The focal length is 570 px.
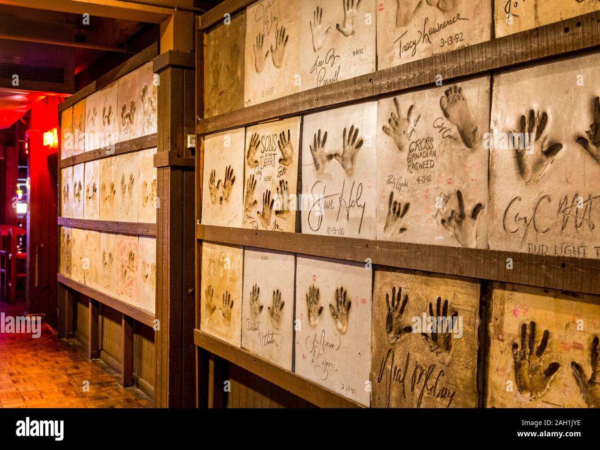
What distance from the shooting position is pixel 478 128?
70.7 inches

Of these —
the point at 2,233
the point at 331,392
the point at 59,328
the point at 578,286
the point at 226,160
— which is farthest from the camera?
the point at 2,233

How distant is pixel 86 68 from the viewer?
22.3 feet

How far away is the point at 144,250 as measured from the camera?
4.49 m

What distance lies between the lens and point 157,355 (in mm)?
3929

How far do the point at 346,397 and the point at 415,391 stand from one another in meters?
0.42

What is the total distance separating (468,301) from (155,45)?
324 centimetres

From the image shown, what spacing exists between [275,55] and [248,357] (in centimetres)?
161

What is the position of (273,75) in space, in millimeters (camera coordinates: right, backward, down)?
(-138, -2912, -772)

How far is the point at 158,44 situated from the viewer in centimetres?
415

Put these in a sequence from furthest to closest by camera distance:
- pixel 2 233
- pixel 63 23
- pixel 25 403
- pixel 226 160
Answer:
pixel 2 233
pixel 63 23
pixel 25 403
pixel 226 160

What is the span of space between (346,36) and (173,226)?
1.91 metres

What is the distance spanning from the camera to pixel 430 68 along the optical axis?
1.96m

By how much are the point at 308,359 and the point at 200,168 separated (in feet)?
5.11

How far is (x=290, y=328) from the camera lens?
278 centimetres

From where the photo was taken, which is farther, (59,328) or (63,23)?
(59,328)

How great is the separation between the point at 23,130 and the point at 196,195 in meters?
8.86

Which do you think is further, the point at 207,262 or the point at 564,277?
the point at 207,262

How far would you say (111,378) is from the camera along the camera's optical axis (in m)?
5.25

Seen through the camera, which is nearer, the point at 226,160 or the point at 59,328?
the point at 226,160

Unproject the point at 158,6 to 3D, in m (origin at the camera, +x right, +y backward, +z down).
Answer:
(-0.92, -3.67, -1.42)

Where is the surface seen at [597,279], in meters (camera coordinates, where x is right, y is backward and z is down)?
(0.76, -1.45, 0.14)

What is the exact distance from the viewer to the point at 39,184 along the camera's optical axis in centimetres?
772
